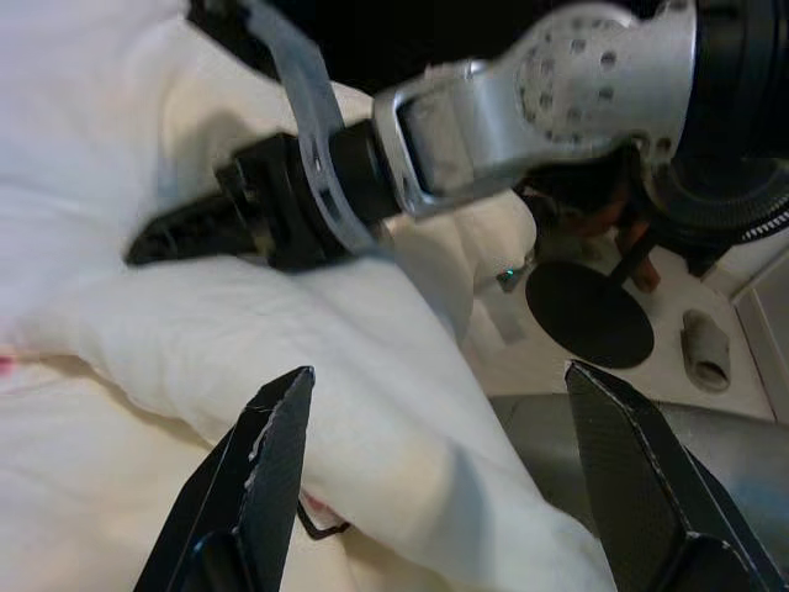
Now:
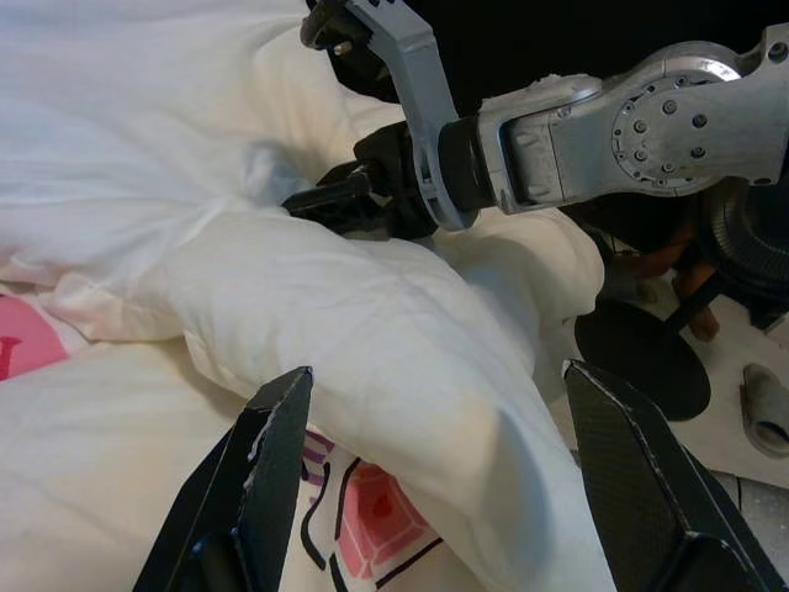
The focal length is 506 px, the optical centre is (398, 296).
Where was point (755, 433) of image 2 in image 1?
[695, 373]
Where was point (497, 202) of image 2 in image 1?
moved
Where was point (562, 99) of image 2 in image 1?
moved
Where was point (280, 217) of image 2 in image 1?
moved
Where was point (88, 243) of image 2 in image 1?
out of view
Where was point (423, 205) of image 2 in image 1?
moved
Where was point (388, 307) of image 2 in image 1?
moved
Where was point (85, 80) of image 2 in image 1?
out of view
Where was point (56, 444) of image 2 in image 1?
out of view
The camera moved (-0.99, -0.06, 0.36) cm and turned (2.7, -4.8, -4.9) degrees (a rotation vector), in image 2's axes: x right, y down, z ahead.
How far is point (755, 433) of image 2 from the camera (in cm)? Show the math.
In image 1: (695, 373)
Lens distortion: small
With the camera's turn undone = (695, 373) rotated by (-2.7, 4.8, 4.9) degrees = (749, 431)
Shift in x = 749 - 755 = -6 px, too small to triangulate
Depth by eye ≈ 107.1 cm
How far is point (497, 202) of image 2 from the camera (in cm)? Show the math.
In image 1: it moved, so can't triangulate
Depth by eye ≈ 25.5 cm
